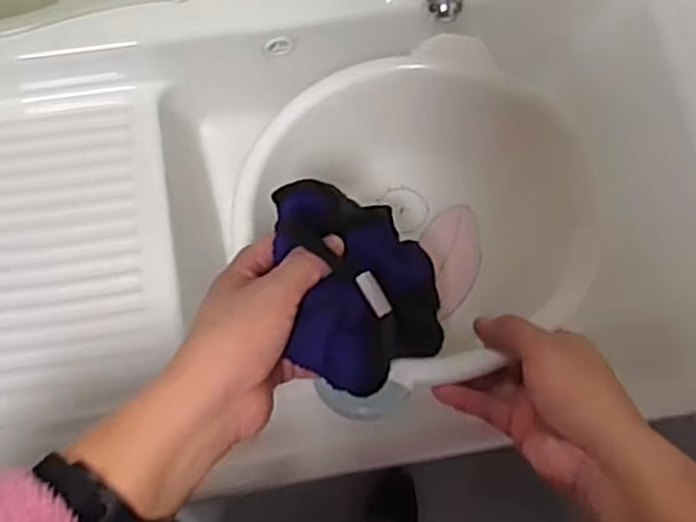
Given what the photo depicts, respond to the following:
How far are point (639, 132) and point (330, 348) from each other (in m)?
0.407

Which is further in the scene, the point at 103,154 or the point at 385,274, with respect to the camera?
the point at 103,154

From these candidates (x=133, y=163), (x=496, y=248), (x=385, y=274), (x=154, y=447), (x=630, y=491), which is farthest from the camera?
(x=133, y=163)

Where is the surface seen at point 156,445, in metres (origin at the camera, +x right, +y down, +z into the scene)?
(-0.092, 0.088, 0.366)

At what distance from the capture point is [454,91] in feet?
1.928

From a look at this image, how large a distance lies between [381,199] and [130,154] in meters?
0.231

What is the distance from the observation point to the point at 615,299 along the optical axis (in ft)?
2.376

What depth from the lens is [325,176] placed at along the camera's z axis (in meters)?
0.613

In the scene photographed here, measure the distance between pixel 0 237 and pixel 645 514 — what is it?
51.0 centimetres

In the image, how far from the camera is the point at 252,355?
1.304 ft

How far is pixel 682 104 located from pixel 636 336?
209 millimetres

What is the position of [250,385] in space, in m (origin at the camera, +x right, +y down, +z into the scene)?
(-0.051, 0.064, 0.397)

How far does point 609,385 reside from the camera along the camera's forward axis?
1.397 ft

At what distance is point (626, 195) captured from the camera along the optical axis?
0.709 m

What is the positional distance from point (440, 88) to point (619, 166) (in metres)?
0.217

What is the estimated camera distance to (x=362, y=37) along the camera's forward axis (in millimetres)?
751

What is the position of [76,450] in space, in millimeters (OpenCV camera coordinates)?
(-129, 90, 360)

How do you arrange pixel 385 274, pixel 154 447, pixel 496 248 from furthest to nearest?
pixel 496 248
pixel 385 274
pixel 154 447

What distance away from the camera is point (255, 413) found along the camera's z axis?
40.7 cm

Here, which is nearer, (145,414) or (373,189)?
(145,414)

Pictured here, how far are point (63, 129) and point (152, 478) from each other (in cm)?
43.3

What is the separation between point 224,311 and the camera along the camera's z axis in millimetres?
409

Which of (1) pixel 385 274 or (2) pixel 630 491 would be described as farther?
(1) pixel 385 274
